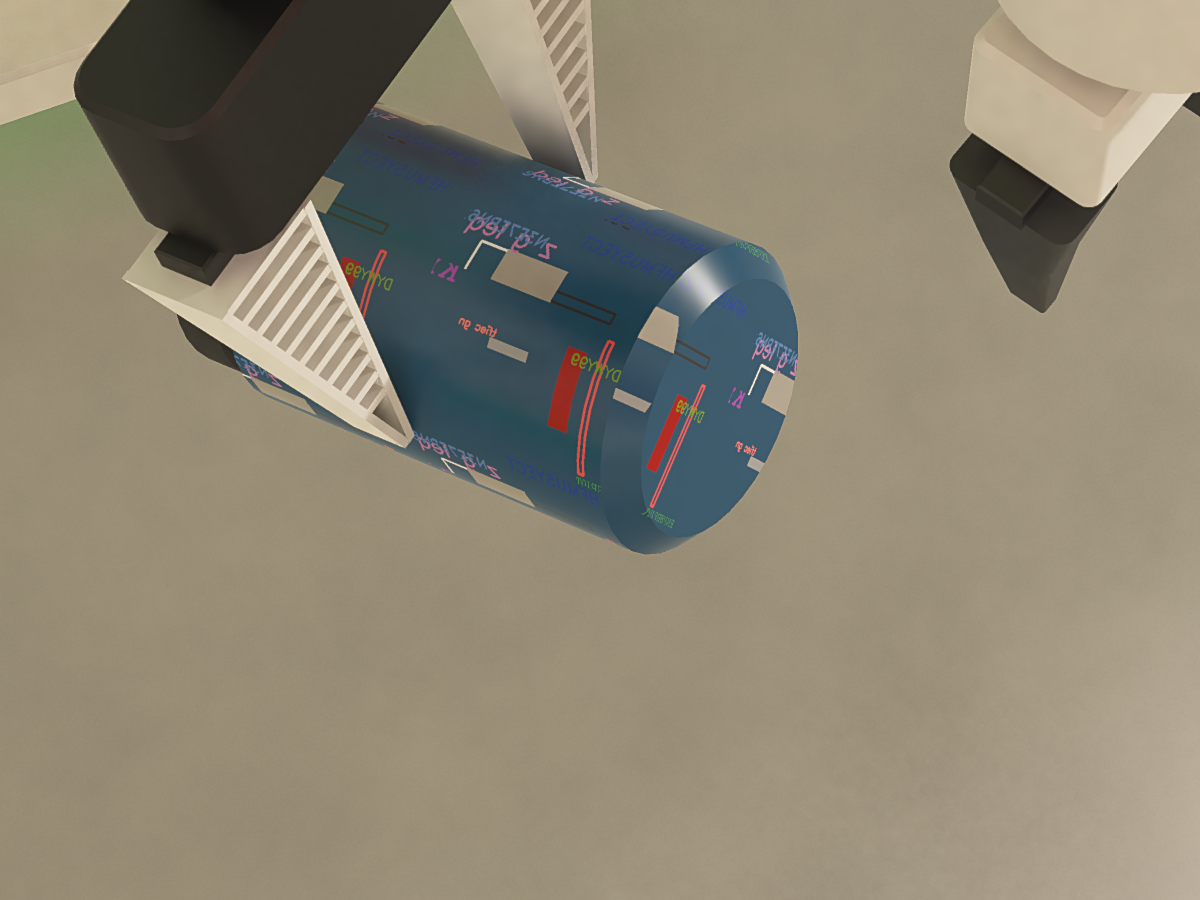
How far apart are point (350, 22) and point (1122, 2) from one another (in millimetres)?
184

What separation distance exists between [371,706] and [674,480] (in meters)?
0.911

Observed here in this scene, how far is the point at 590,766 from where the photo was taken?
1.927m

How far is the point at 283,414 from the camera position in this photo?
196.7 cm

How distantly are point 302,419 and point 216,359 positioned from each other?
87.5 centimetres

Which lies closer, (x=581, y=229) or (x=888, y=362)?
(x=581, y=229)

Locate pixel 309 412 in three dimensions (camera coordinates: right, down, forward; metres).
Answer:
(-0.063, -0.008, 1.078)

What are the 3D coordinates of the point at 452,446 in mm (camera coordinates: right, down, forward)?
(-31, -1, 1044)

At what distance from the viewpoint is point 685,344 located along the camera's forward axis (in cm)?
101.7

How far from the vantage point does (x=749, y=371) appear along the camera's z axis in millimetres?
1044

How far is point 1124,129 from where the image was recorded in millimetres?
873

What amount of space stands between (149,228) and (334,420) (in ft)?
3.047

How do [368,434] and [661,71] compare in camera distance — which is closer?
[368,434]

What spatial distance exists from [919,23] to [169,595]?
1.264 ft

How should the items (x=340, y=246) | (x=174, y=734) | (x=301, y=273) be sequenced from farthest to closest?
(x=174, y=734), (x=340, y=246), (x=301, y=273)

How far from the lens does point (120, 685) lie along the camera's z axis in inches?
76.16

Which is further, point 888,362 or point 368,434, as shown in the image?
point 888,362

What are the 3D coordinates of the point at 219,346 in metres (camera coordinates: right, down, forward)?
(-0.083, -0.023, 1.082)

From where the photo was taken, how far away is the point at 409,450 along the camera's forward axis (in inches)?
41.75

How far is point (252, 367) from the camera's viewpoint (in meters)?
1.073

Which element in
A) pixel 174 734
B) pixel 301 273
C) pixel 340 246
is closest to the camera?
pixel 301 273

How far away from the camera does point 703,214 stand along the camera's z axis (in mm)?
1993

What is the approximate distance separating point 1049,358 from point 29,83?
2.607ft
